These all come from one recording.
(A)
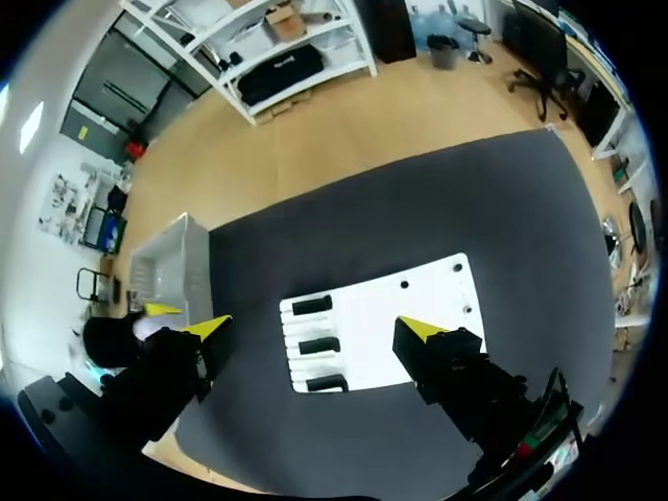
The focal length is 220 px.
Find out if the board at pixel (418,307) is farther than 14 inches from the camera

No

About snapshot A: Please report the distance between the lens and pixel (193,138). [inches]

87.0

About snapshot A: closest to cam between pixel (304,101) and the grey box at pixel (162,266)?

grey box at pixel (162,266)

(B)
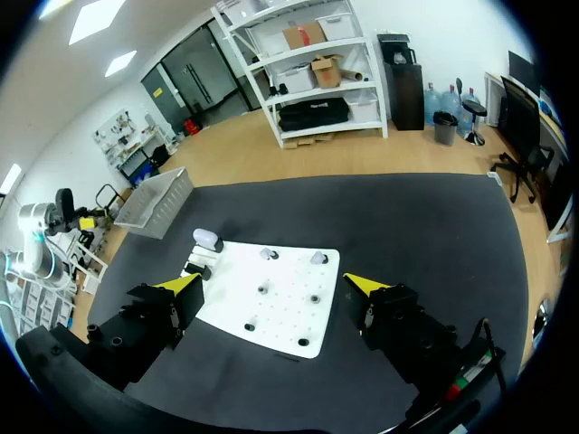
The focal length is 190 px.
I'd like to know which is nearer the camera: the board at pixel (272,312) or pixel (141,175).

board at pixel (272,312)

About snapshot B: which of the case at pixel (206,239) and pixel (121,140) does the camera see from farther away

pixel (121,140)

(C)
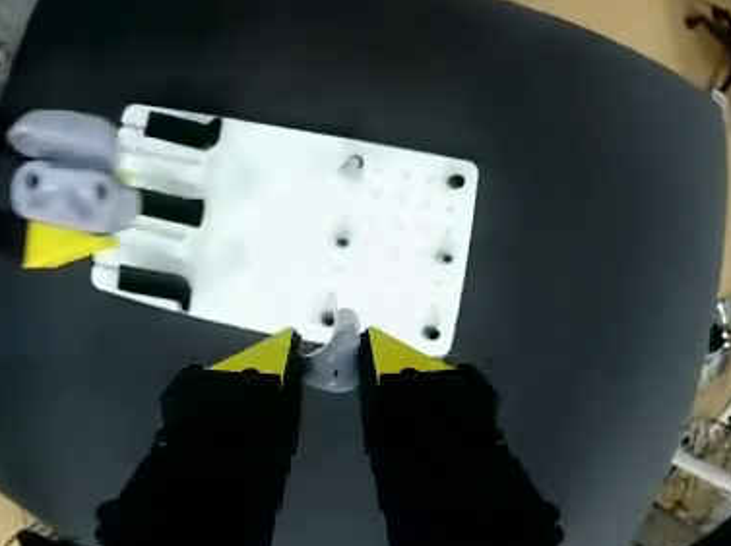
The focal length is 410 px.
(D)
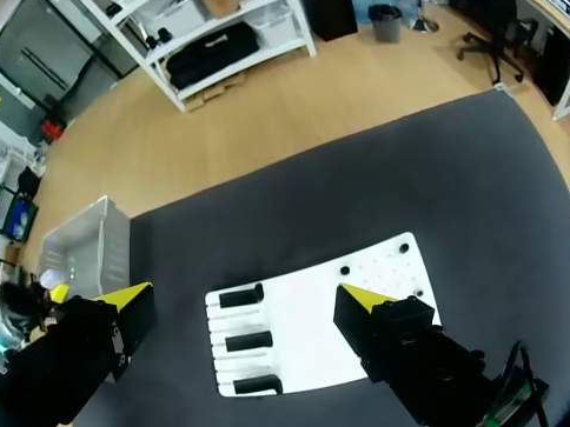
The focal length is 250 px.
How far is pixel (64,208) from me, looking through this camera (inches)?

77.8

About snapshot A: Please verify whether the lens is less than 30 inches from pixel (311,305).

Yes

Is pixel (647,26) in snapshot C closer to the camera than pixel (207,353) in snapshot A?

No

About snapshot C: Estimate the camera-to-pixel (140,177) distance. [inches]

11.3

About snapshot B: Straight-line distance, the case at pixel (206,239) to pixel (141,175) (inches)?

165.6

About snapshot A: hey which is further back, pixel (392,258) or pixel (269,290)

pixel (269,290)

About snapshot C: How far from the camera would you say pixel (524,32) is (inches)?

12.6

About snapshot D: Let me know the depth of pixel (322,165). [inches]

14.8

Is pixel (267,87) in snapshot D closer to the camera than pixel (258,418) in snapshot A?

No

